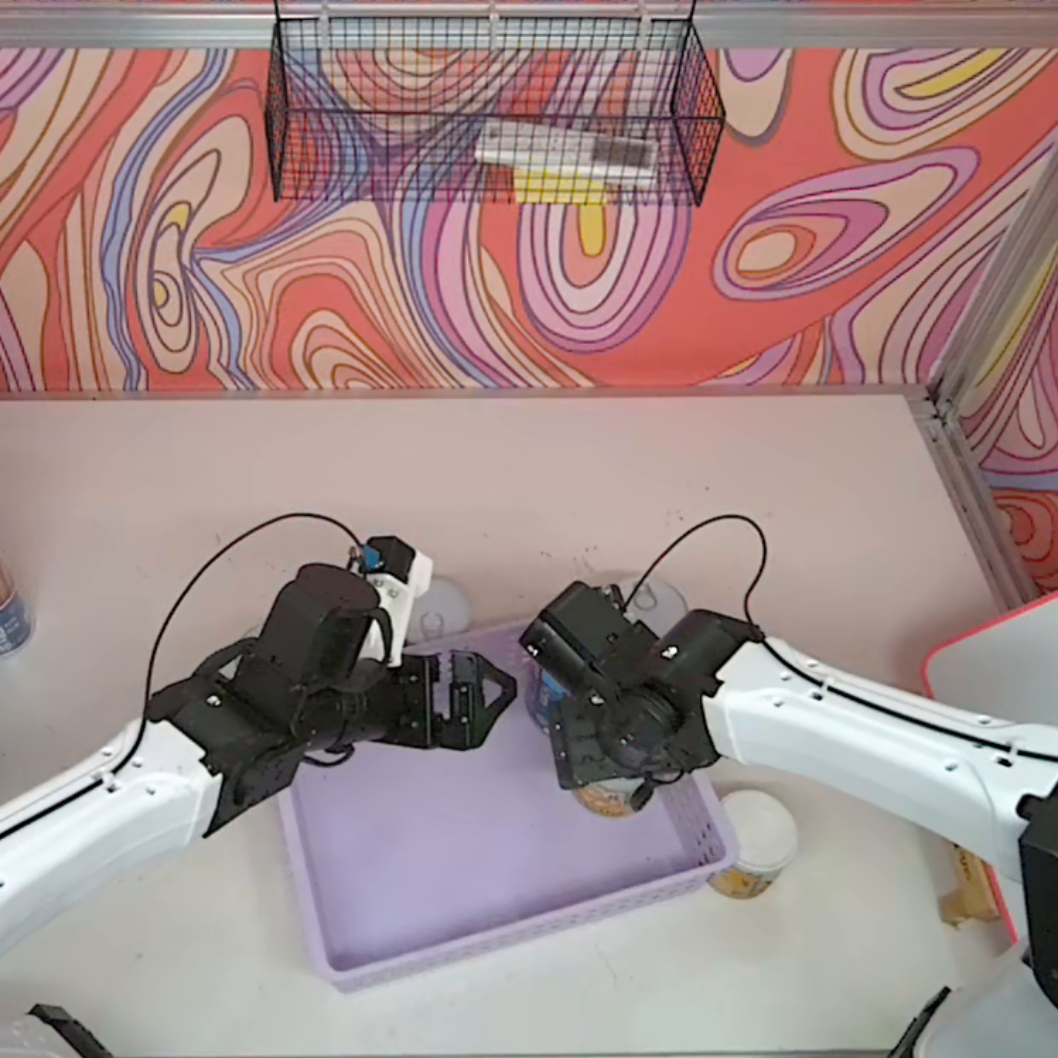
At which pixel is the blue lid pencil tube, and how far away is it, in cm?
(0, 621), 97.1 cm
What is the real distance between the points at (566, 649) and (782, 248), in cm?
63.4
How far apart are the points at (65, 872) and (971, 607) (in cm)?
93.9
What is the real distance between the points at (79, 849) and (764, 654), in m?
0.386
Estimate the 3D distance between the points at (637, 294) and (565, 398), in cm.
15.5
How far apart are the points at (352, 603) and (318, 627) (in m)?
0.033
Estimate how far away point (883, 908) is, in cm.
86.1
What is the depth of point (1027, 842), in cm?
44.8
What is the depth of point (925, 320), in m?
1.197
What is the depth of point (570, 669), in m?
0.703
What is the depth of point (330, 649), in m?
0.643
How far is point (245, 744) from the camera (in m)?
0.595
